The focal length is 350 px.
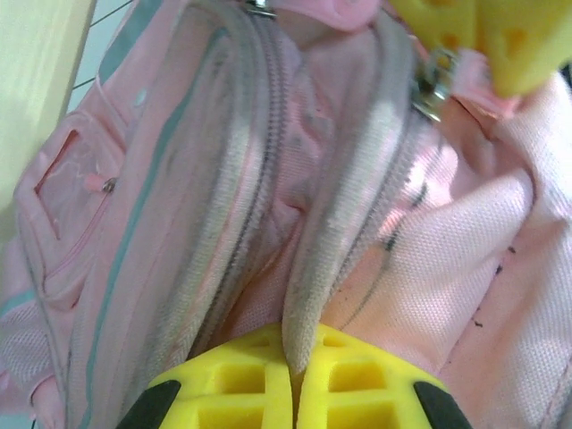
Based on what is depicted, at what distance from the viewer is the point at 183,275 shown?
0.268 feet

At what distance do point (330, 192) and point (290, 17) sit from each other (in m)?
0.05

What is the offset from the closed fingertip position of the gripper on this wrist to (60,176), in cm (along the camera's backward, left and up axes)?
(-21.0, 19.5, 6.9)

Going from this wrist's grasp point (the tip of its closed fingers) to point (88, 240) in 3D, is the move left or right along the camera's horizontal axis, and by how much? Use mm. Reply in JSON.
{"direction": "left", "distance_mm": 141}

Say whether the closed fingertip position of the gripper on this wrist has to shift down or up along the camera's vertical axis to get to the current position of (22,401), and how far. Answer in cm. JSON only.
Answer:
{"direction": "down", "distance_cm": 10.1}

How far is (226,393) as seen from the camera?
0.232ft

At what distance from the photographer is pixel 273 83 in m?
0.08

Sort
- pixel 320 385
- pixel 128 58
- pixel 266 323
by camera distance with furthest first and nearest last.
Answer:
pixel 128 58, pixel 266 323, pixel 320 385

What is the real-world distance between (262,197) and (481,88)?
0.185 ft

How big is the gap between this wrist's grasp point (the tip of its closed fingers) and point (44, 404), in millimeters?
248

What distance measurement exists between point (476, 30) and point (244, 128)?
0.06 meters

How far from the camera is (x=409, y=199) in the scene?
79 mm

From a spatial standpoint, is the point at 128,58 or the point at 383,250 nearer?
the point at 383,250

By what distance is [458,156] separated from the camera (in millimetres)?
89

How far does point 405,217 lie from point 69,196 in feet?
0.95

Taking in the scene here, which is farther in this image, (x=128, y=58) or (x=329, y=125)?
(x=128, y=58)

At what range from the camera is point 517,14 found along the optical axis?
0.229 ft

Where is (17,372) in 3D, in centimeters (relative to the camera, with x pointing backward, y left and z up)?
(-25.7, 19.6, -11.4)

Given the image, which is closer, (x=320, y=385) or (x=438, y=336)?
(x=320, y=385)

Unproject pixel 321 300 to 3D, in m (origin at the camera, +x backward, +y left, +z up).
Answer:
(-0.070, -0.007, -0.017)

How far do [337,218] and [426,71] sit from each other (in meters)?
0.04

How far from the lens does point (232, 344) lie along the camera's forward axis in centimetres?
7.9

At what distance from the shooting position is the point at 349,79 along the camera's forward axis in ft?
0.27

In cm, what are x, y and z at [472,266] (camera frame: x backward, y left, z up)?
(-8.3, -4.4, -1.2)

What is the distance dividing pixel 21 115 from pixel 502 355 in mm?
547

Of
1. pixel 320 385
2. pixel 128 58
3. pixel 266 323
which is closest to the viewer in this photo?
pixel 320 385

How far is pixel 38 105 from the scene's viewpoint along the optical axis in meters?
0.46
